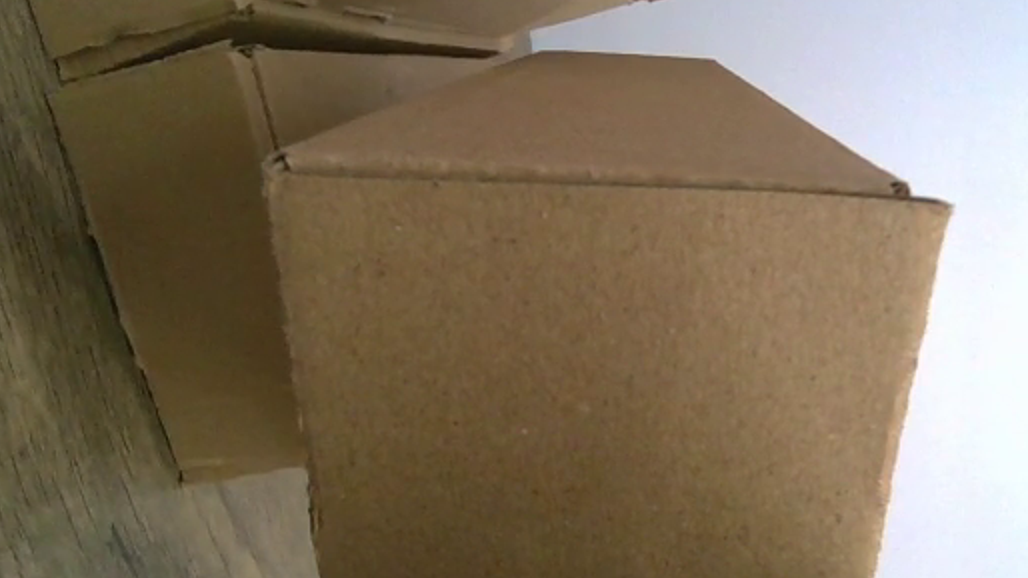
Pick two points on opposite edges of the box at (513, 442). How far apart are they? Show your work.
Real span ≈ 5.1 cm
Edges: (308, 444), (896, 441)
Span in the image = √((896 - 308)² + (444 - 441)²) = 588 px
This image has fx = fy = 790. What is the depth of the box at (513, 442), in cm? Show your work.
Depth = focal length · real span / span in the image = 790 · 5.1 / 588 = 6.9 cm
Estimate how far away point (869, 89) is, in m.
0.510
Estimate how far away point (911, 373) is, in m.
0.065
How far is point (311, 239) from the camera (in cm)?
6.2
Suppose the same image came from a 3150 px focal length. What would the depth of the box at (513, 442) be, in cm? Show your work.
Depth = focal length · real span / span in the image = 3150 · 5.1 / 588 = 27.3 cm
